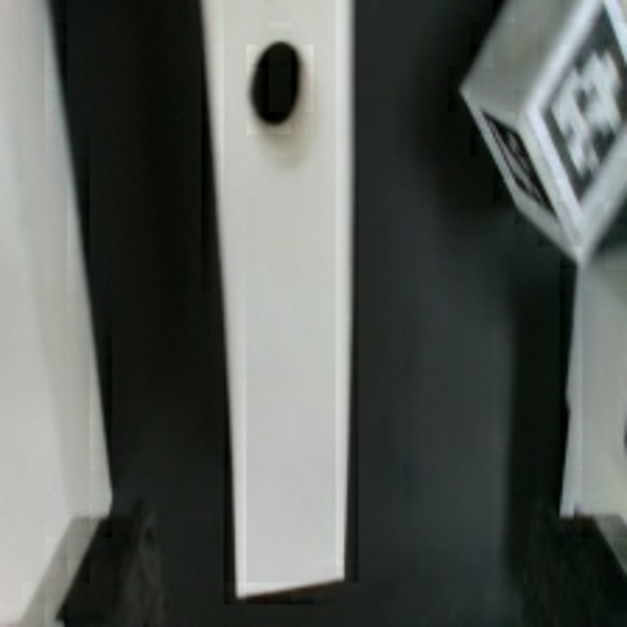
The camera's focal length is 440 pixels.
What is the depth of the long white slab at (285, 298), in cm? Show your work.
True size: about 3.0 cm
Edge pixels: (225, 298), (351, 298)
Size in pixels = 351 - 225 = 126 px
Distance = focal length * true size / size in pixels = 440 * 3.0 / 126 = 10.5 cm
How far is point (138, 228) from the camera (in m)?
0.127
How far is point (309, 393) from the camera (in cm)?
11.1
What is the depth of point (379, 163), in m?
0.134
